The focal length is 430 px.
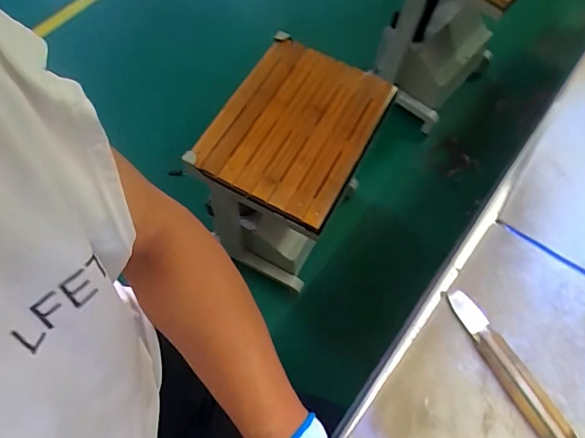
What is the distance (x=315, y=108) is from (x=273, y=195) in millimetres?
212

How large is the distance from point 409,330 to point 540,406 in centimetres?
12.9

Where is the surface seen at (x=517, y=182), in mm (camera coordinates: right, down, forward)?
(261, -43, 501)

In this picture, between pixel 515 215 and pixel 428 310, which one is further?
pixel 515 215

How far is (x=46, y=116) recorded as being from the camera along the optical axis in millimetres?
234

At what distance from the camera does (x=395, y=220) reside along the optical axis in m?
1.488

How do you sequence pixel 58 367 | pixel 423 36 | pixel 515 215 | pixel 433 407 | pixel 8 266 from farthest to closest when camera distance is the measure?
pixel 423 36, pixel 515 215, pixel 433 407, pixel 58 367, pixel 8 266

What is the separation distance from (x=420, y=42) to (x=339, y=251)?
0.693 m

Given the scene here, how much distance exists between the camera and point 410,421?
0.396m

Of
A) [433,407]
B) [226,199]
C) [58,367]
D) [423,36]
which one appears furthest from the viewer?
[423,36]

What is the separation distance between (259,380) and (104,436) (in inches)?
5.15

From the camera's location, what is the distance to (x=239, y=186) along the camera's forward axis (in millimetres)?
773

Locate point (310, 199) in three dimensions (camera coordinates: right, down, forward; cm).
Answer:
(3.3, -3.7, 78.6)

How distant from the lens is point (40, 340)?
0.904 ft

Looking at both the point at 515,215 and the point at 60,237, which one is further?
the point at 515,215

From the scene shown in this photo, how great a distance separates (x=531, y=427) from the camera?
396 millimetres

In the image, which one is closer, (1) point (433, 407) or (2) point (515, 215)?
(1) point (433, 407)

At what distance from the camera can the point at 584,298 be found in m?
0.456

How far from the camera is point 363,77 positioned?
893 mm

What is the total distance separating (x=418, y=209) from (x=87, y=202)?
133.2cm

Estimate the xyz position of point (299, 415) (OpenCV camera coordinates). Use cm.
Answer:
(0.6, 16.5, 36.0)

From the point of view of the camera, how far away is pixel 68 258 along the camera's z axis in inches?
10.80

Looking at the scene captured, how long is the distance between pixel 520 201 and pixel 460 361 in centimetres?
19.8
